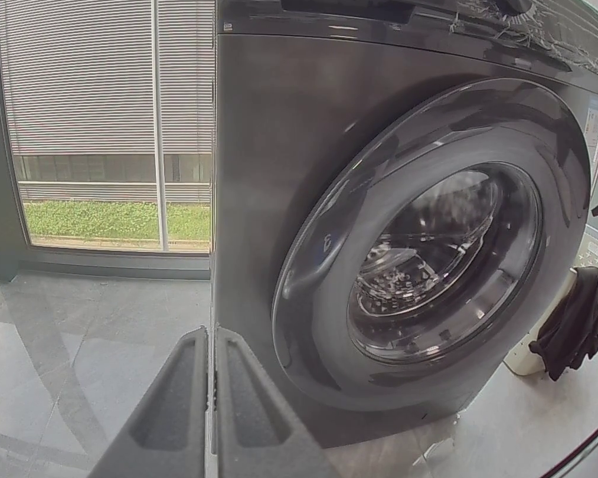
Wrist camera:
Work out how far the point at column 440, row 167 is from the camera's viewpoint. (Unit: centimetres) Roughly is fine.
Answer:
That's 29 cm.
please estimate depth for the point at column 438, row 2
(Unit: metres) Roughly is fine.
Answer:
Approximately 0.22 m.
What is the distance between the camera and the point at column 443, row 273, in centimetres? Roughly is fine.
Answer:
Somewhere near 56 cm.
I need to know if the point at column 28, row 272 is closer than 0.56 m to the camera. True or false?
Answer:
false
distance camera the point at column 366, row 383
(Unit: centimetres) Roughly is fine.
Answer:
That's 44 cm.
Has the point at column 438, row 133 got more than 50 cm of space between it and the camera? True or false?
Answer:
false
